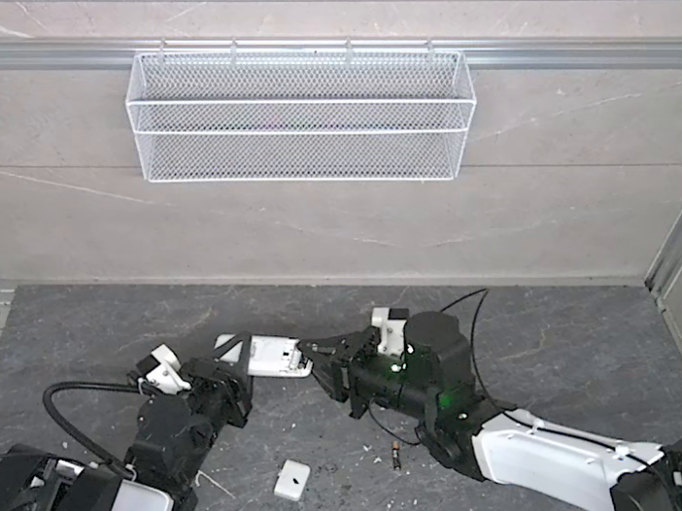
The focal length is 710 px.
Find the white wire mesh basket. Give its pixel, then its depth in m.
(197, 130), 1.014 m
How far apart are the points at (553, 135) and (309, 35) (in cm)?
39.8
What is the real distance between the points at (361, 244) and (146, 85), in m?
0.444
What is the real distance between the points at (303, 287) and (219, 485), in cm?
40.0
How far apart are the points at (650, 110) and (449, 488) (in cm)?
61.3
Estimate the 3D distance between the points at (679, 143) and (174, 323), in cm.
83.1
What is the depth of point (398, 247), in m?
1.215
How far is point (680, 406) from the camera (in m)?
1.075
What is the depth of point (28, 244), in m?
1.206
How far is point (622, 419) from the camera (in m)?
1.065
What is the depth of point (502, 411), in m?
0.705
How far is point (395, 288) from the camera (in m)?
1.230
